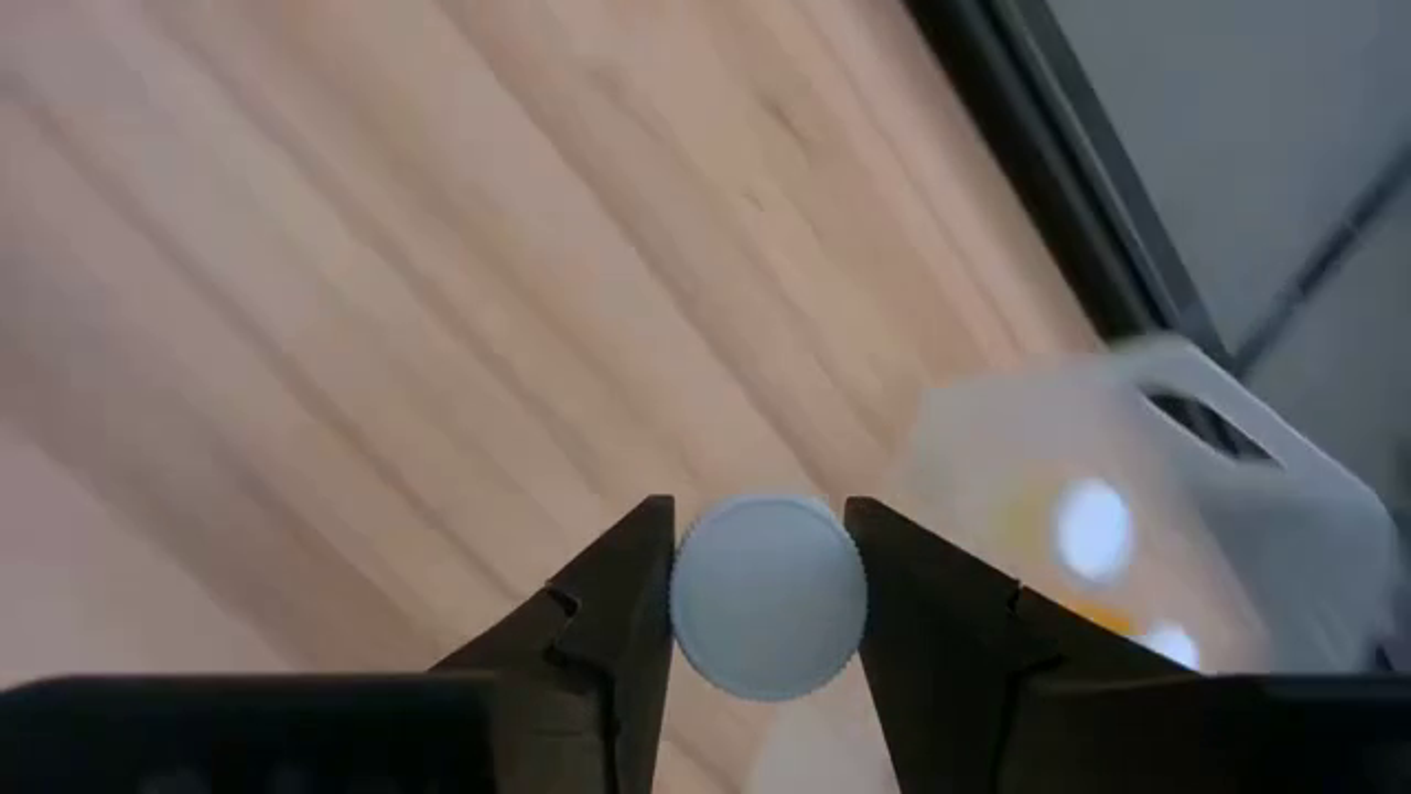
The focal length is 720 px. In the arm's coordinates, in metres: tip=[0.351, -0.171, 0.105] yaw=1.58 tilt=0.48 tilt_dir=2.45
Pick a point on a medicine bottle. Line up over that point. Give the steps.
Medicine bottle: pixel (768, 596)
Where the gripper would land: (768, 523)
Offset right in the picture ≈ -0.007 m
Offset up in the picture ≈ -0.007 m
Picture right, in the arm's axes = (cos(yaw), sin(yaw)) = (cos(1.58), sin(1.58)) = (-0.009, 1.000)
Picture up, in the arm's axes = (-sin(yaw), cos(yaw)) = (-1.000, -0.009)
Move = offset right × picture right + offset up × picture up = -0.007 × (-0.009, 1.000) + (-0.007) × (-1.000, -0.009) = (0.007, -0.007) m
Target = tip + move = (0.351, -0.171) + (0.007, -0.007) = (0.358, -0.178) m
Length of the move = √(0.007² + (-0.007)²) = 0.010 m
Already lined up (within 0.02 m)? 0.010 < 0.02, so yes
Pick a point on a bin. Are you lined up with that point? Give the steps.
Bin: pixel (1147, 519)
Where the gripper would land: (768, 523)
Offset right in the picture ≈ 0.230 m
Offset up in the picture ≈ -0.030 m
Picture right, in the arm's axes = (cos(yaw), sin(yaw)) = (cos(1.58), sin(1.58)) = (-0.009, 1.000)
Picture up, in the arm's axes = (-sin(yaw), cos(yaw)) = (-1.000, -0.009)
Move = offset right × picture right + offset up × picture up = 0.230 × (-0.009, 1.000) + (-0.030) × (-1.000, -0.009) = (0.028, 0.230) m
Target = tip + move = (0.351, -0.171) + (0.028, 0.230) = (0.379, 0.059) m
Length of the move = √(0.028² + 0.230²) = 0.232 m
Lined up (within 0.02 m)? 0.232 ≥ 0.02, so no
